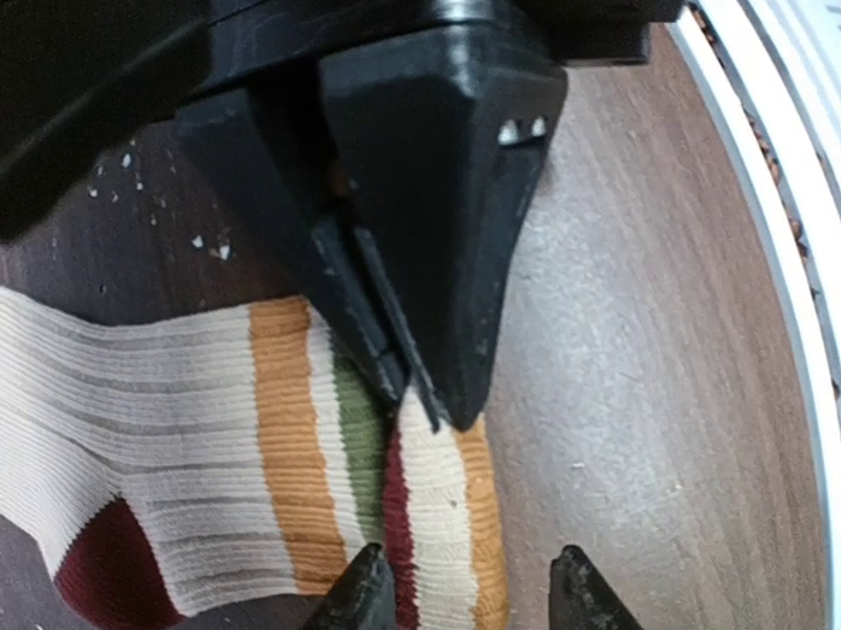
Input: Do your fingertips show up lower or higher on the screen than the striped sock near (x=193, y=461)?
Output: lower
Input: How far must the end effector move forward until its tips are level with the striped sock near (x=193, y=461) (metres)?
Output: 0.02 metres
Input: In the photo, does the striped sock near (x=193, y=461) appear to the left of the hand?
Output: yes
